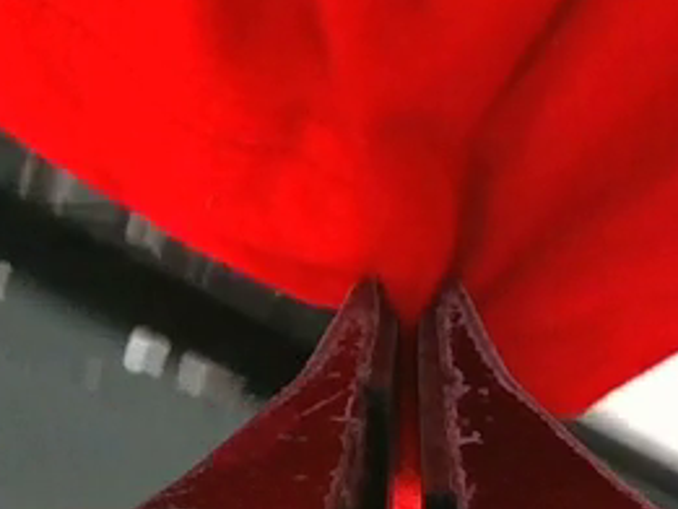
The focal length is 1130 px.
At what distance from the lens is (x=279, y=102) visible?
130mm

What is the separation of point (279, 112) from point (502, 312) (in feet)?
0.125

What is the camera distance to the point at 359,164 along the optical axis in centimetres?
13.2

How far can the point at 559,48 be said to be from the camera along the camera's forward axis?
0.122m

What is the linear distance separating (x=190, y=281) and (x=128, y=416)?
24mm

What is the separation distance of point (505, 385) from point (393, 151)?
0.118 ft

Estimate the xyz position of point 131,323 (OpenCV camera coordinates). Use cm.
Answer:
(-2.8, 0.9, 15.9)

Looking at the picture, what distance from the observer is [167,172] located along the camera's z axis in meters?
0.137

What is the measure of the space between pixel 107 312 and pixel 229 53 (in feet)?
0.155

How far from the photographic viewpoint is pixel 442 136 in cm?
12.8

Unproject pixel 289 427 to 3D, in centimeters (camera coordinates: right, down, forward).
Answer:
(-0.4, 1.4, 9.6)

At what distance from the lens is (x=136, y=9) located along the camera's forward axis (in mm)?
125

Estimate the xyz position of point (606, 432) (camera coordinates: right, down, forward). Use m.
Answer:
(0.040, 0.026, 0.166)

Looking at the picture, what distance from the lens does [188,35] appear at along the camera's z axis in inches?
4.97

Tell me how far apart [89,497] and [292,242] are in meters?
0.064

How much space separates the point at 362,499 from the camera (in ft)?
0.260

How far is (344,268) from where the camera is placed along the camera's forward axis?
141 millimetres
